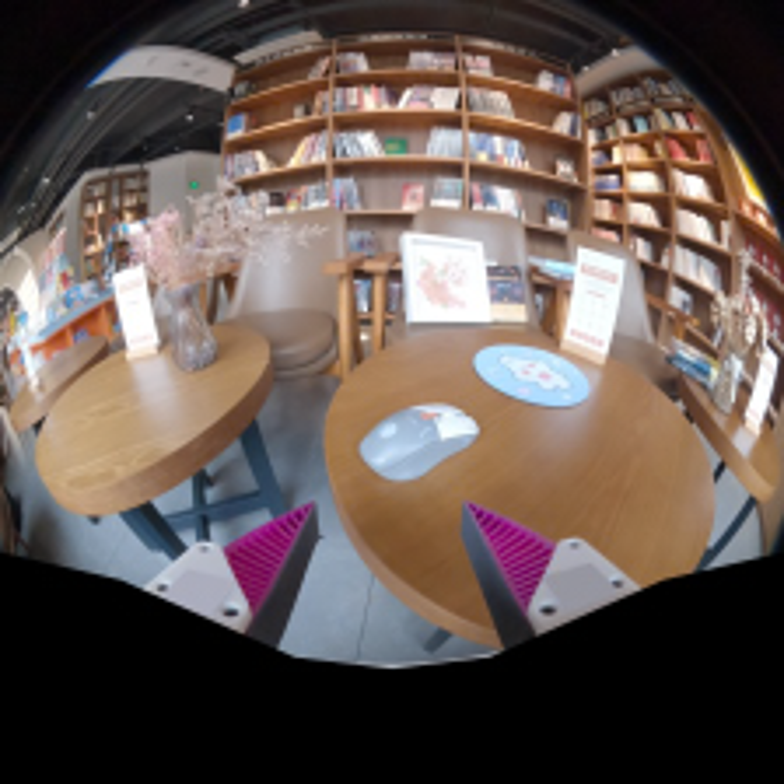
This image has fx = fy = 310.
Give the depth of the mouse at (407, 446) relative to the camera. In camera coordinates, the mouse at (407, 446) has a depth of 278mm.
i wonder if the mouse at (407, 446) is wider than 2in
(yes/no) yes
